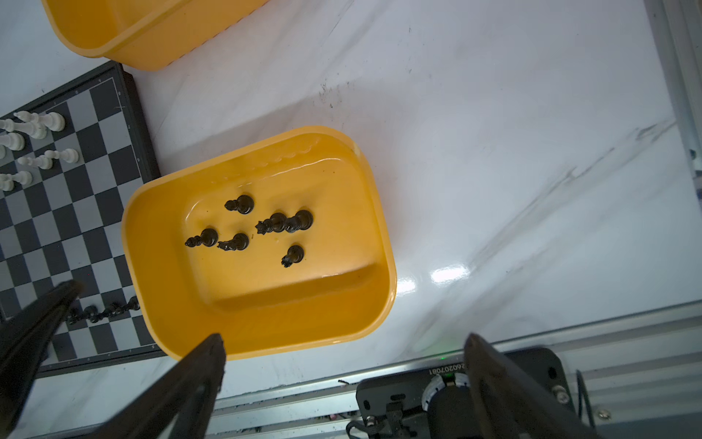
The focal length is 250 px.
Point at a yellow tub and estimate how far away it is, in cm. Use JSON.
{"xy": [206, 290], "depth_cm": 29.0}
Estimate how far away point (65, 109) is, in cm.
28.6
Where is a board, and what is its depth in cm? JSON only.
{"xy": [59, 214], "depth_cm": 30.2}
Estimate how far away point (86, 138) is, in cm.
28.4
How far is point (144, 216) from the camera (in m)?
0.242
